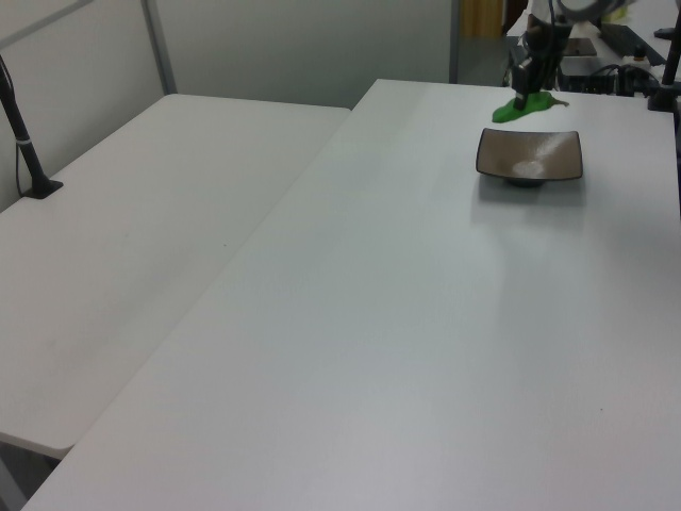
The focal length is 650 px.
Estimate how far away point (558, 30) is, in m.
1.172
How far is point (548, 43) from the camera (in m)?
1.179
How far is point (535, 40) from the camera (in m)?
1.189
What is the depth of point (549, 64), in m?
1.238
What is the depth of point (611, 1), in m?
0.984
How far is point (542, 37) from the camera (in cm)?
117.9
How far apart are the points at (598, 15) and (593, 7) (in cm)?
1.9
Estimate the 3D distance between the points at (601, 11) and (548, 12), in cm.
15.5
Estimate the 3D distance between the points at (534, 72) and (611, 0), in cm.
25.9
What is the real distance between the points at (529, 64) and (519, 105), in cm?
9.2
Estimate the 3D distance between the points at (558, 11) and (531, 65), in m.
0.109
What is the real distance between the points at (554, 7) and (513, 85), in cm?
16.1
